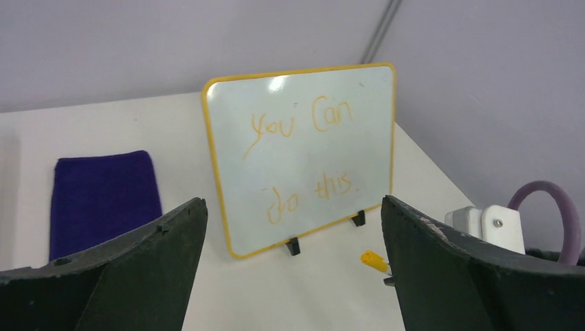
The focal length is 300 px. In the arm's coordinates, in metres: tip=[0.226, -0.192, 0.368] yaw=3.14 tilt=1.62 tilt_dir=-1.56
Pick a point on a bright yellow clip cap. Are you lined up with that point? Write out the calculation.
Bright yellow clip cap: at (372, 260)
Where the gripper would land if it went straight down: below the picture
Offset right in the picture ≈ 0.118 m
Offset up in the picture ≈ 0.045 m
Picture right, in the arm's axes = (cos(yaw), sin(yaw)) = (cos(3.14), sin(3.14)) = (-1.000, 0.002)
Picture up, in the arm's axes = (-sin(yaw), cos(yaw)) = (-0.002, -1.000)
Move = offset right · picture right + offset up · picture up = 0.118 · (-1.000, 0.002) + 0.045 · (-0.002, -1.000) = (-0.118, -0.045) m
Target = tip + move = (0.226, -0.192) + (-0.118, -0.045) = (0.108, -0.237) m
Length of the move = √((-0.118)² + (-0.045)²) = 0.126 m
Lined up (within 0.02 m)? 0.126 ≥ 0.02, so no
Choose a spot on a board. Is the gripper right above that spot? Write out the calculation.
Board: at (299, 123)
Where the gripper would land if it went straight down: below the picture
Offset right in the picture ≈ 0.052 m
Offset up in the picture ≈ 0.275 m
Picture right, in the arm's axes = (cos(yaw), sin(yaw)) = (cos(3.14), sin(3.14)) = (-1.000, 0.002)
Picture up, in the arm's axes = (-sin(yaw), cos(yaw)) = (-0.002, -1.000)
Move = offset right · picture right + offset up · picture up = 0.052 · (-1.000, 0.002) + 0.275 · (-0.002, -1.000) = (-0.053, -0.275) m
Target = tip + move = (0.226, -0.192) + (-0.053, -0.275) = (0.173, -0.467) m
Length of the move = √((-0.053)² + (-0.275)²) = 0.280 m
Lined up (within 0.02 m)? 0.280 ≥ 0.02, so no
